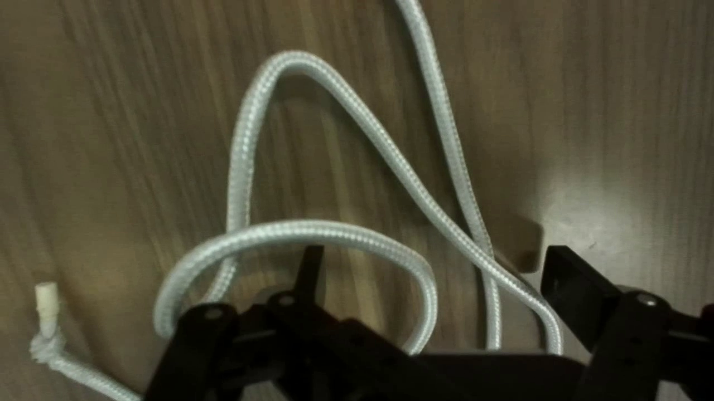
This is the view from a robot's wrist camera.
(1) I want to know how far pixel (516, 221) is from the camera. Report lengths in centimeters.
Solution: About 16.0cm from the camera.
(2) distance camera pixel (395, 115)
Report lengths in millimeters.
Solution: About 145mm from the camera.
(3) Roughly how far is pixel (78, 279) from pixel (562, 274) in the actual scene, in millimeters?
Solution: The distance is about 186mm.
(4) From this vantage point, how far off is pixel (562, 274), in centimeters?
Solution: About 14.7cm from the camera.
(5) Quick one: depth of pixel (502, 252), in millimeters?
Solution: About 164mm from the camera.
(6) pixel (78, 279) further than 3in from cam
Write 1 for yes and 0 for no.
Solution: 1
